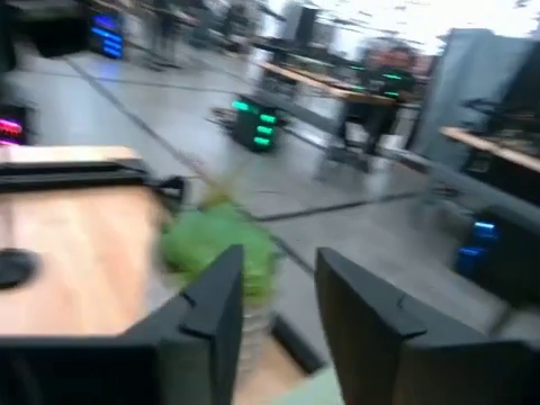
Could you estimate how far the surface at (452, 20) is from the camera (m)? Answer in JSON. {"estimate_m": 3.76}
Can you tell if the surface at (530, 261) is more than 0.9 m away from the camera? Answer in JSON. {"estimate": true}
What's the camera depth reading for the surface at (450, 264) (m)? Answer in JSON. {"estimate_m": 2.64}
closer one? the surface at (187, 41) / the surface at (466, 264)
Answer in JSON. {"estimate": "surface at (466, 264)"}
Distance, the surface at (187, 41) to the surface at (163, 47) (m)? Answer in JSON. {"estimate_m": 0.39}
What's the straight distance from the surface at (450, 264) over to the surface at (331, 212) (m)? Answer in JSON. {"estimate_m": 0.91}
